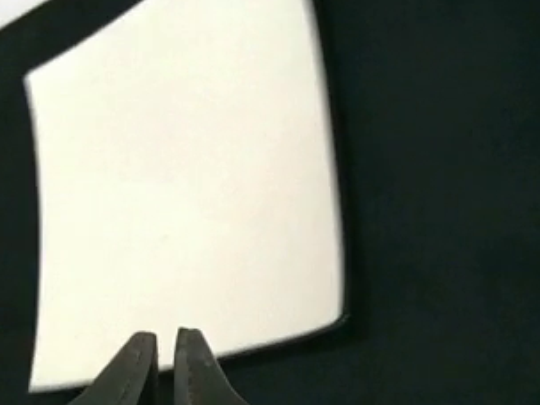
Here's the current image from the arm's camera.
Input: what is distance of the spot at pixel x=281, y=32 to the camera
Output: Depth: 32.8 centimetres.
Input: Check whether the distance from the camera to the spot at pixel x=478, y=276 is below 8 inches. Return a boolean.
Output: False
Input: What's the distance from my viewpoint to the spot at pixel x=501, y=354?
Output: That's 24.9 centimetres.
